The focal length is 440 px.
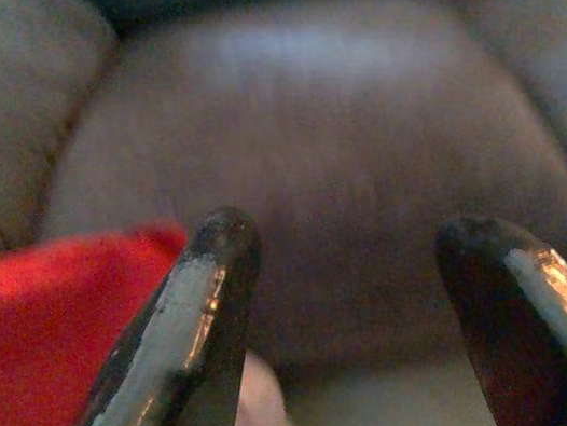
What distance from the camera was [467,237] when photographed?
8.7cm

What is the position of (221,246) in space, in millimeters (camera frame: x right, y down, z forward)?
(-11, 6, 77)

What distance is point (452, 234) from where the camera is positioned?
9.4cm

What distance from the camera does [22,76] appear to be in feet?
1.459

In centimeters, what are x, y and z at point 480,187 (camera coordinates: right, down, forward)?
(16.5, -2.2, 36.0)

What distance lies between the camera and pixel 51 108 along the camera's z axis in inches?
17.67

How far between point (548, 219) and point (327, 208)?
191 millimetres

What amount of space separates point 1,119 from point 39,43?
164mm

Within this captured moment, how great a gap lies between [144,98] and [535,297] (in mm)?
473

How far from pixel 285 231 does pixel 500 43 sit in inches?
13.03

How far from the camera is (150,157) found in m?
0.404

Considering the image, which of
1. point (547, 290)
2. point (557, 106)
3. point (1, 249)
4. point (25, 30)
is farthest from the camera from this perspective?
point (25, 30)

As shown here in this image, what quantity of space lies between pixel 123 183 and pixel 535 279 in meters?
0.376

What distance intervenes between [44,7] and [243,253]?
0.651 m

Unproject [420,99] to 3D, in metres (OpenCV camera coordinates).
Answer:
(0.127, -0.106, 0.398)

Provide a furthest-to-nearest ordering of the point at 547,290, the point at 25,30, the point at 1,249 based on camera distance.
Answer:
the point at 25,30
the point at 1,249
the point at 547,290

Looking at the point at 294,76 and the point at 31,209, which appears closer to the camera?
the point at 31,209

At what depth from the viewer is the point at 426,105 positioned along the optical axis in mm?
394

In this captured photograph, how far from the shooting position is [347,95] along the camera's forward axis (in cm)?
40.9

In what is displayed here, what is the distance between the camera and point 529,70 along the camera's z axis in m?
0.430

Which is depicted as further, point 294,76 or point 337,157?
point 294,76

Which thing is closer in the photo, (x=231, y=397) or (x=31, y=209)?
(x=231, y=397)

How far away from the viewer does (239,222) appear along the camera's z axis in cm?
9.0
